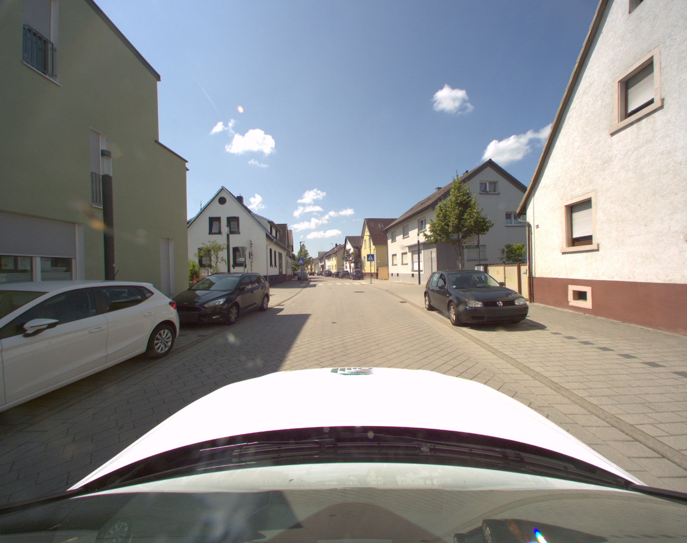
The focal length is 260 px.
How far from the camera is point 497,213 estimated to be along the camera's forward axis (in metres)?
22.3

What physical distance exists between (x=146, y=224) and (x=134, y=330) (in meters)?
7.50

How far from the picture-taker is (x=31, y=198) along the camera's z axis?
6227mm

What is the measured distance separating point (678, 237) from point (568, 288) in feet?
9.93

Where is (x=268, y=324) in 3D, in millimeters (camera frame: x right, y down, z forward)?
(-2306, 1558, 7468)

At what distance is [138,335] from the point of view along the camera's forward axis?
4.19 m

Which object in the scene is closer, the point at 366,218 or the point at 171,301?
the point at 171,301

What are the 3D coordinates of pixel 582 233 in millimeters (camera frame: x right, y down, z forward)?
(6905, -1041, 7565)

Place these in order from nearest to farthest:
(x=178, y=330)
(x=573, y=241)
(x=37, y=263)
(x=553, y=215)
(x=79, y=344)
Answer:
(x=79, y=344) → (x=178, y=330) → (x=37, y=263) → (x=573, y=241) → (x=553, y=215)

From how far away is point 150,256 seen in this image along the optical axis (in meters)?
9.84

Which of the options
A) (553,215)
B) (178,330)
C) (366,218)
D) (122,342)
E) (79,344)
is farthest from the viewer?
(366,218)

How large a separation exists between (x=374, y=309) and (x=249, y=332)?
15.3ft

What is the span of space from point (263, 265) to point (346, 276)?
2395cm

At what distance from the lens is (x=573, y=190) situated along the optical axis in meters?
7.65

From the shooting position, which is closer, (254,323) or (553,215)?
(254,323)

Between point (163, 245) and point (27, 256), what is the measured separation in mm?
4506

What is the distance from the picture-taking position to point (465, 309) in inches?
253

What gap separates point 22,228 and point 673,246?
14.4 metres

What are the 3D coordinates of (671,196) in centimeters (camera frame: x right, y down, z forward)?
(654, -147, 521)

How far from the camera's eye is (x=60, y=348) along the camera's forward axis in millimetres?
3089

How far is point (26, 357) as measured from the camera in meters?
2.77

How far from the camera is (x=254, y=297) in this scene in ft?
29.5

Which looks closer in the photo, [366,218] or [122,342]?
[122,342]
